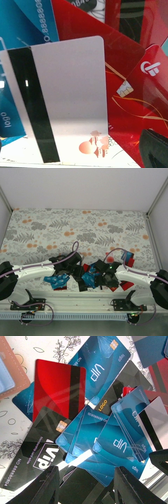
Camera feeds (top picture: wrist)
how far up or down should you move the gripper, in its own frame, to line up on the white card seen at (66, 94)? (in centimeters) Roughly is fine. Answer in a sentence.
Offset is 3 centimetres up.

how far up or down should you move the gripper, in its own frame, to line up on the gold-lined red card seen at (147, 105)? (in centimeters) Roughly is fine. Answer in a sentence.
Offset is 2 centimetres up.

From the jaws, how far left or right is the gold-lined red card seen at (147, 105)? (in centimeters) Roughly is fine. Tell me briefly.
About 5 centimetres right.

